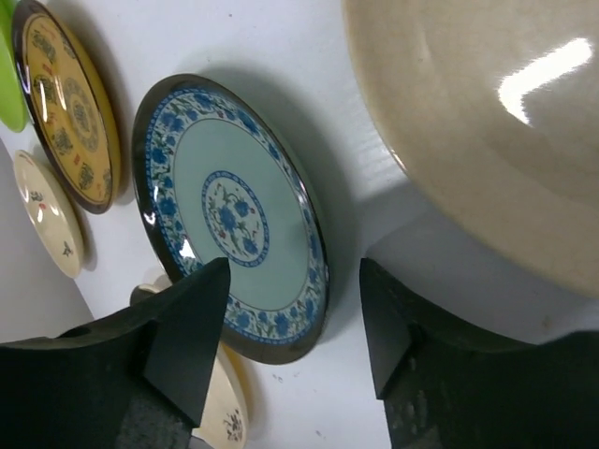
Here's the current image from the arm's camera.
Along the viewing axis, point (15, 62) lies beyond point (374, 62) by 0.184 m.
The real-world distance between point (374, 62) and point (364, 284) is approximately 0.076 m.
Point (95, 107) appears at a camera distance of 0.253 m.
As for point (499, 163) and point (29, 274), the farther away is point (29, 274).
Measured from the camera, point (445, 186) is 0.104 m away.
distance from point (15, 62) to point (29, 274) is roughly 0.353 m
